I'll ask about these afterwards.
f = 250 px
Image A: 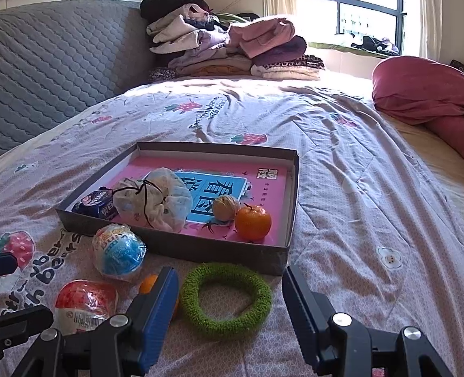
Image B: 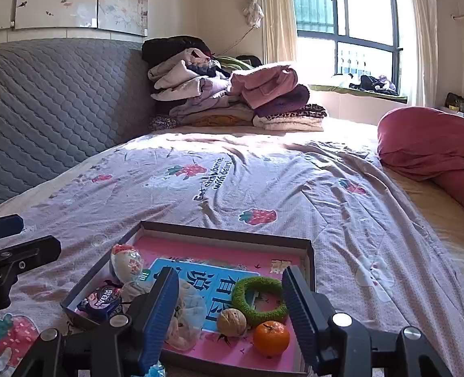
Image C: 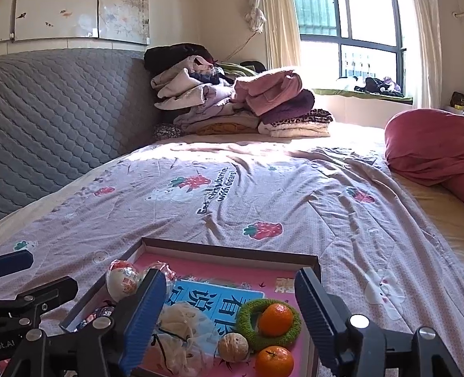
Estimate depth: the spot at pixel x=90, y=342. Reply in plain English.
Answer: It's roughly 2.3 in from the lens.
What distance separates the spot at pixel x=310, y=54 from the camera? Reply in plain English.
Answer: About 113.4 in.
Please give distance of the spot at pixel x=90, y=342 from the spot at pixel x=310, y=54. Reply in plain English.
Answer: 140.0 in
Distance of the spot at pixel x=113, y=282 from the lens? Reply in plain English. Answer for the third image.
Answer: Somewhere near 11.3 in.
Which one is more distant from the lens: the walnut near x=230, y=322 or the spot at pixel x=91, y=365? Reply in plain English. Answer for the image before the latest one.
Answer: That's the walnut near x=230, y=322.
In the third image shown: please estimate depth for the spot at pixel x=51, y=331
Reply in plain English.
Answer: Approximately 9.4 in.
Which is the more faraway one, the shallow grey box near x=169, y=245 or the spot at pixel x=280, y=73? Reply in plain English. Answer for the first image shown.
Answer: The spot at pixel x=280, y=73.
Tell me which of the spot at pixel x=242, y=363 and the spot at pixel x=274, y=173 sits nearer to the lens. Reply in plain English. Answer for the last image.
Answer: The closer one is the spot at pixel x=242, y=363.
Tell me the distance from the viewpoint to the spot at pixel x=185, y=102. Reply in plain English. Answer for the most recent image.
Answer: That's 49.8 in.
